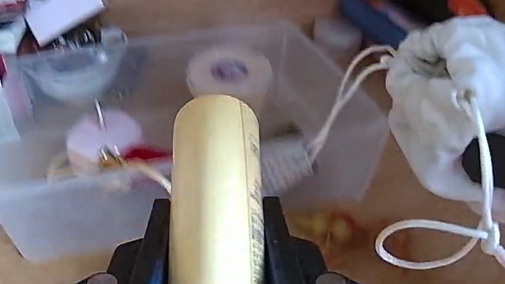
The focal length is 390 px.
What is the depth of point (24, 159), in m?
0.281
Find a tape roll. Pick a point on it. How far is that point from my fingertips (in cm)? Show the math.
Where the fingertips would meet: at (217, 215), depth ≈ 13.1 cm
Tape roll: at (241, 73), depth ≈ 29.8 cm
Ahead = object depth - fingertip depth = 29.8 - 13.1 = 16.7 cm
Right of the fingertips ≈ 1.8 cm
Down from the fingertips ≈ -6.7 cm
Total distance = √(ahead² + right² + down²) = √(16.7² + 1.8² + (-6.7)²) = 18.1 cm
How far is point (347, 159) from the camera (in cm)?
24.6
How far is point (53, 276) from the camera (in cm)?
22.0
